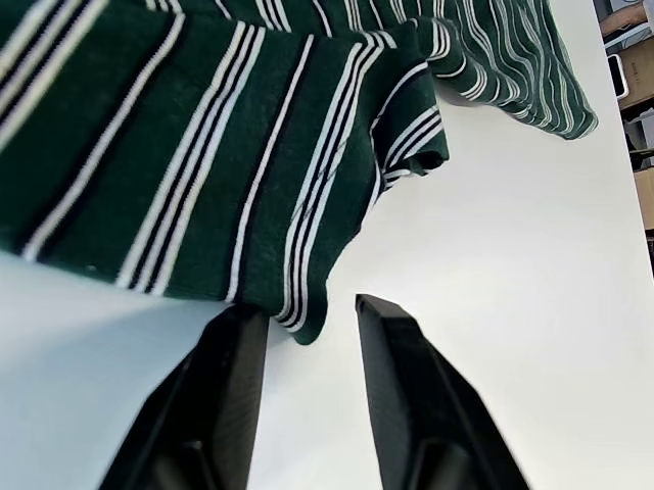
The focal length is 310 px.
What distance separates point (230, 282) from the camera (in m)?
0.09

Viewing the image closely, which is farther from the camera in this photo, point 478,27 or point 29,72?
point 478,27

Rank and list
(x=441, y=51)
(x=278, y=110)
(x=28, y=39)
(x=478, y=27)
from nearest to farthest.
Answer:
(x=28, y=39) < (x=278, y=110) < (x=441, y=51) < (x=478, y=27)

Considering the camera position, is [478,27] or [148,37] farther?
[478,27]

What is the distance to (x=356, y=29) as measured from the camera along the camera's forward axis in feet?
0.39

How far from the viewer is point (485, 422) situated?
0.06 m

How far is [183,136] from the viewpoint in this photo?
8.3 cm

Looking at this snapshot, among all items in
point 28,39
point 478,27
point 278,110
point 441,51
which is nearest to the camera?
point 28,39

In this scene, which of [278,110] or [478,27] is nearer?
[278,110]

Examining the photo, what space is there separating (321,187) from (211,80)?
4.3cm

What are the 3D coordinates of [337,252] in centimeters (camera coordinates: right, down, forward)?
(0.5, -0.5, 10.6)

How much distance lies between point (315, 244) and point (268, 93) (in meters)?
0.05

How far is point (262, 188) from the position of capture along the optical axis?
0.09 m

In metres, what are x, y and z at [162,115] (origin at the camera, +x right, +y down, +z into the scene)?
(-0.042, -0.040, 0.081)

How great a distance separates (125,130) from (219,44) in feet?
0.12

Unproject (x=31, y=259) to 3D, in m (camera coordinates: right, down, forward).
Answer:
(-0.065, -0.002, 0.069)

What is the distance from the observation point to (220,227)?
87mm

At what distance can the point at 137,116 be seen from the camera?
0.257ft

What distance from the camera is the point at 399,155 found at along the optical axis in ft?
0.39

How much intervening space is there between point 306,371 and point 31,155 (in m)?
0.09

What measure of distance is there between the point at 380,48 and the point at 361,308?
0.10 meters

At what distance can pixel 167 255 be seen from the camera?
8.1cm

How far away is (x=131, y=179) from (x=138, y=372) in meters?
0.05
